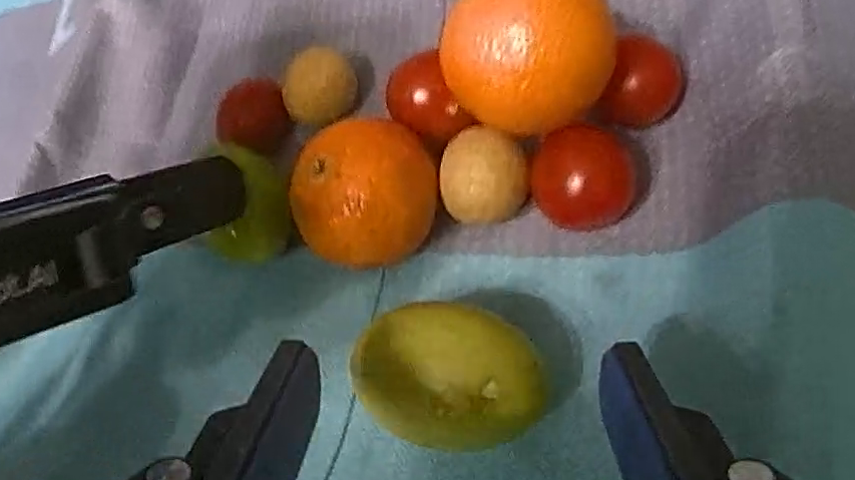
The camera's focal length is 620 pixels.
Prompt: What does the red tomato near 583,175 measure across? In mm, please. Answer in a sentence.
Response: A grasp on the red tomato near 583,175 requires a jaw opening of about 27 millimeters.

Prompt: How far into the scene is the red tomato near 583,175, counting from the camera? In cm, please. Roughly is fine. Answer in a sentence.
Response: The red tomato near 583,175 lies at roughly 15 centimeters from the camera.

